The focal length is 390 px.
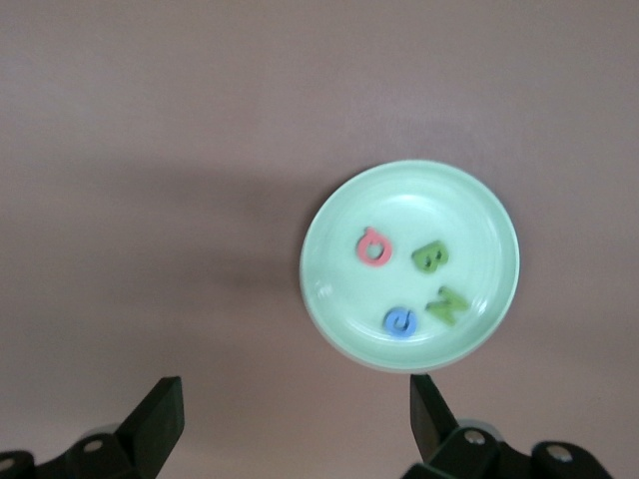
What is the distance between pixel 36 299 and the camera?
40.5 centimetres

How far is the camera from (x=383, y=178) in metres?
0.354

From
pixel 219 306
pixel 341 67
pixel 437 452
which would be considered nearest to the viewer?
pixel 437 452

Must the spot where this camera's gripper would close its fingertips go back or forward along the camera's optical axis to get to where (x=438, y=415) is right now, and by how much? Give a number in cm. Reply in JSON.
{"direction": "back", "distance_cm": 4.8}

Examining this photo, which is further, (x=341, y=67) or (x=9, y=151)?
(x=9, y=151)

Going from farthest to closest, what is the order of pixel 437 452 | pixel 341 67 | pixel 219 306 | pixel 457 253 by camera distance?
1. pixel 219 306
2. pixel 457 253
3. pixel 341 67
4. pixel 437 452

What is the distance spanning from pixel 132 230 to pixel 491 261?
1.157 ft

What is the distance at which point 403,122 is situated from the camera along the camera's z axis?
353 millimetres

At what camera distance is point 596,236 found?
1.192 ft

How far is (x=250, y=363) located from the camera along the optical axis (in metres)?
0.407

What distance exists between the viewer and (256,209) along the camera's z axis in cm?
37.4

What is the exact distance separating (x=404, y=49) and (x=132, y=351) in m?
0.406

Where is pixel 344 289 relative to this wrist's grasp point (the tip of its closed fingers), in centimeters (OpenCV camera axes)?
(3.4, -1.1, 21.9)

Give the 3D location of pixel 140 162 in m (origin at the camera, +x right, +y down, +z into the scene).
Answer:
(-0.175, -0.076, 0.370)

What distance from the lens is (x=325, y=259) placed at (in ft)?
1.229

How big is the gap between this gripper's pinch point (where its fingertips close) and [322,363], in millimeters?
249

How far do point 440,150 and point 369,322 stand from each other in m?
0.179

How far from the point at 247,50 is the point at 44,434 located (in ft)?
1.557

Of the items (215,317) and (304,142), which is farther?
(215,317)

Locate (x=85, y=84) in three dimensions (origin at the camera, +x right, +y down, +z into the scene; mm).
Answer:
(-221, -147, 358)

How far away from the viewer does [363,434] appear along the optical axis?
0.417m

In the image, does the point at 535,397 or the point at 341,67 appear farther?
the point at 535,397

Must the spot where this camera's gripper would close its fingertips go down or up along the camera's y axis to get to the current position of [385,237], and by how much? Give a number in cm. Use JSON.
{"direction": "up", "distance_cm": 6.4}

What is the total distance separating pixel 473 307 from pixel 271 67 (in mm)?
296

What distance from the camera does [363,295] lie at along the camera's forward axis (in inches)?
15.10

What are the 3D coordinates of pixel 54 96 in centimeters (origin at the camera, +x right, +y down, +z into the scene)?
(-25.3, -13.7, 36.2)

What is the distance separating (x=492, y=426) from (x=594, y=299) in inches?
6.57
